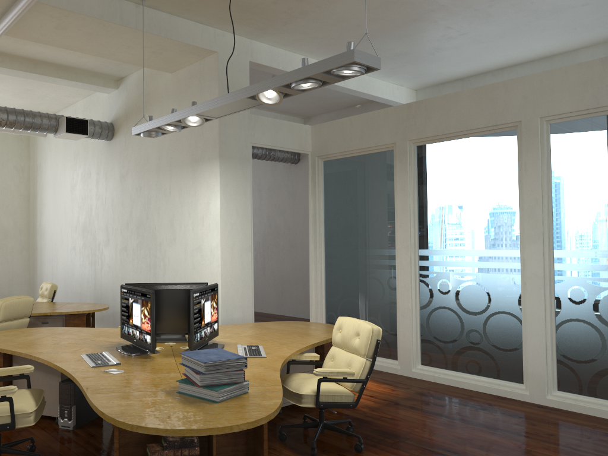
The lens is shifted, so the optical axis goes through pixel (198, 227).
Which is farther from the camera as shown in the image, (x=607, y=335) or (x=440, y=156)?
(x=440, y=156)

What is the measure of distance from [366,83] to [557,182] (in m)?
3.97

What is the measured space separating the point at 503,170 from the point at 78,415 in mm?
5105

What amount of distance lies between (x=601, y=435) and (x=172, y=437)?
13.0 ft

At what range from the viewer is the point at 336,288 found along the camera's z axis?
7.53m

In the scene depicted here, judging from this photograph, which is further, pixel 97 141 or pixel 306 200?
pixel 306 200

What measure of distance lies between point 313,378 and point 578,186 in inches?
131

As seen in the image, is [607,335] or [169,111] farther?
[169,111]

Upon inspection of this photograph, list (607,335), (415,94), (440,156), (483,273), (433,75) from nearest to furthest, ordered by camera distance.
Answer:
1. (607,335)
2. (483,273)
3. (440,156)
4. (433,75)
5. (415,94)

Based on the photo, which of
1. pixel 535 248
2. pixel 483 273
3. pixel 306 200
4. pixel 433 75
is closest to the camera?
pixel 535 248

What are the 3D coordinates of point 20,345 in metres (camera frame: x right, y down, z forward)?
(-1.65, 1.09, 4.88)

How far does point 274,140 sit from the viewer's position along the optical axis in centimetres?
735

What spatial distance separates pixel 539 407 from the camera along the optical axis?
17.3ft

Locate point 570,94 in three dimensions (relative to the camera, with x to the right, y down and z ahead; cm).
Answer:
(368, -132, 521)

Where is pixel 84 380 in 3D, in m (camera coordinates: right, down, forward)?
(-0.79, 1.05, 3.62)

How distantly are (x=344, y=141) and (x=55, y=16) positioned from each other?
4092 millimetres

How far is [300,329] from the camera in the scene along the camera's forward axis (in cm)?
569

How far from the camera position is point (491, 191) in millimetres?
5866

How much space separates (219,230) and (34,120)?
356cm

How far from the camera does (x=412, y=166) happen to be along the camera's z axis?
6.56m

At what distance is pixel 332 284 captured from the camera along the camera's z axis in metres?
7.59

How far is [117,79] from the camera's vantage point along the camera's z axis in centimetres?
885

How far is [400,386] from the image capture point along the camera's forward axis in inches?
240
